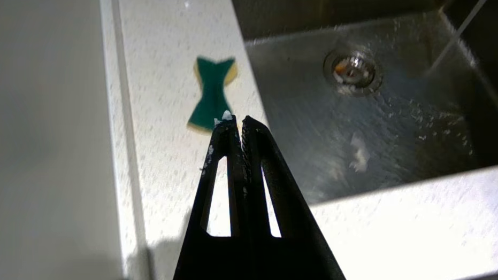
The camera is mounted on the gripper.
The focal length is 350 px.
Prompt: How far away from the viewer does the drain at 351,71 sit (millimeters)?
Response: ~673 mm

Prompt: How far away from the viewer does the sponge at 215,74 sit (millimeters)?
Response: ~408 mm

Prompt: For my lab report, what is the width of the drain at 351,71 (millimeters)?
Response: ~106 mm

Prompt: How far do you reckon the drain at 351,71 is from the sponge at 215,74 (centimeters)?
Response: ~38.0 cm

